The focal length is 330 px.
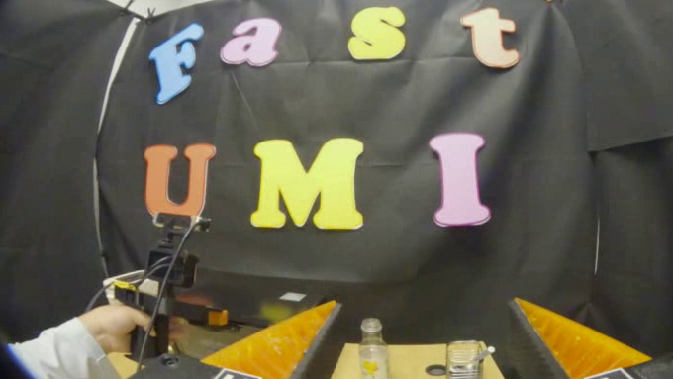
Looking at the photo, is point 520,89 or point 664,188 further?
point 520,89

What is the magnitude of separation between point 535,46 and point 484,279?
96.5 cm

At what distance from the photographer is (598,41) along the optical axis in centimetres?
67.3

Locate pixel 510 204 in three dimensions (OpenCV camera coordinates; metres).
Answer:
(0.543, 0.057, 0.898)

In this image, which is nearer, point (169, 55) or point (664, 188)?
point (664, 188)

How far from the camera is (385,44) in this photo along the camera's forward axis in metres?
1.015

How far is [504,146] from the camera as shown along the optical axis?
0.899 m

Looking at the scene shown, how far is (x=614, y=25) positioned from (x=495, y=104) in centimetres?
53.9

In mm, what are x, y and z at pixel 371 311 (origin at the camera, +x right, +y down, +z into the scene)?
(94, 440, 949)

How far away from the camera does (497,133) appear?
2.958 feet

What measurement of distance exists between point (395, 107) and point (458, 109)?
0.691 ft

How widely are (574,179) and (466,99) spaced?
483 mm

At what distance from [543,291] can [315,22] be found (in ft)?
4.457

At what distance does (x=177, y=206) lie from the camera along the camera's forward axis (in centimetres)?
107.0

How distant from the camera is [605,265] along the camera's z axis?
719 mm

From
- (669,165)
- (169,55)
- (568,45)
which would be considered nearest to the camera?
(669,165)

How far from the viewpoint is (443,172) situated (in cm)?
94.2

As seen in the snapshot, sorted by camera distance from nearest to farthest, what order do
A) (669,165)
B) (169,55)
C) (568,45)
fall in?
(669,165) → (568,45) → (169,55)

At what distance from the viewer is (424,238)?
3.066 feet

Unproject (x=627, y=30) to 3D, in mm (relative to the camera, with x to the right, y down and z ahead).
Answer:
(805, -550, 514)

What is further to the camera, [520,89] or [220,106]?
[220,106]

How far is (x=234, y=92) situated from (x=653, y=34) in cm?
135.4

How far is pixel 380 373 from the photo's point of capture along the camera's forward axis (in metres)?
0.565
